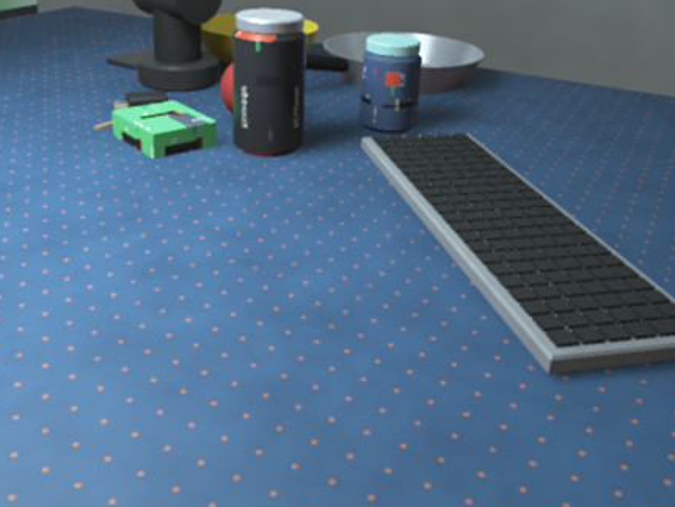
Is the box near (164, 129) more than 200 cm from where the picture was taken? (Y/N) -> N
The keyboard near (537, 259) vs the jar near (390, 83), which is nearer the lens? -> The closer one is the keyboard.
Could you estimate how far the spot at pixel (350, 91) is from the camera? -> Estimated at 110.1 cm.
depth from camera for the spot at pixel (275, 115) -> Roughly 82.3 cm from the viewpoint.
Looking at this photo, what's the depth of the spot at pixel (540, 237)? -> Approximately 66.2 cm.
